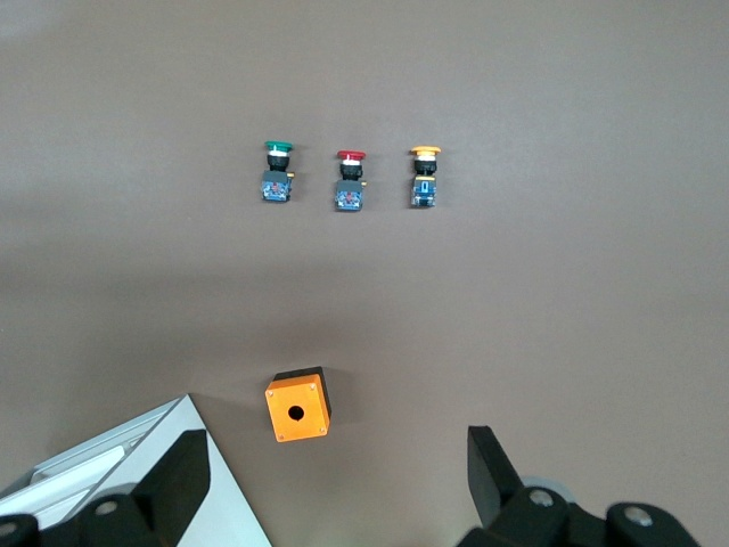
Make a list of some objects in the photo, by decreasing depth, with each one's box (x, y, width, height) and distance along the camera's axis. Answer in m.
1. orange box: [265, 367, 65, 75], 0.605 m
2. small blue toy figure: [335, 150, 32, 61], 0.585 m
3. small blue toy figure: [261, 141, 34, 62], 0.581 m
4. small blue toy figure: [411, 146, 30, 63], 0.576 m

